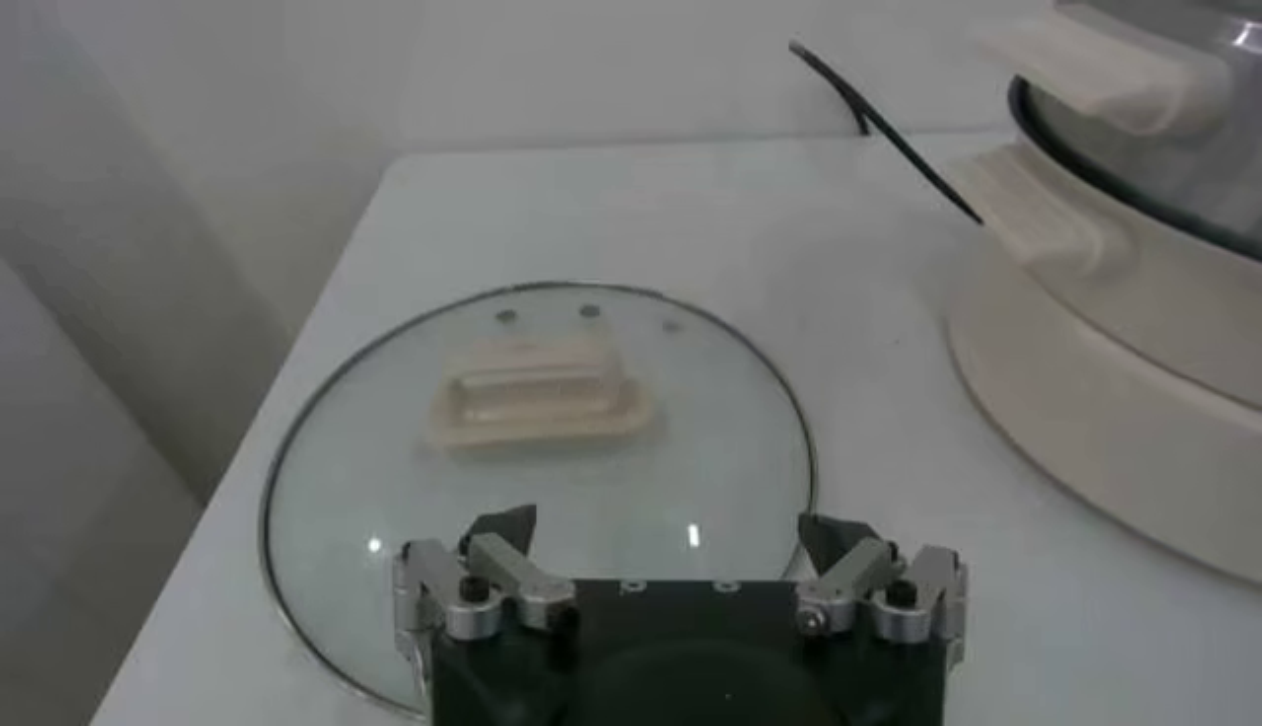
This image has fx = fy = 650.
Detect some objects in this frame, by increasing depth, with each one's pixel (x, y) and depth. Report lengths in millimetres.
1. beige electric pot: [1111, 322], 272 mm
2. glass pot lid: [649, 438], 349 mm
3. black cable: [860, 107], 468 mm

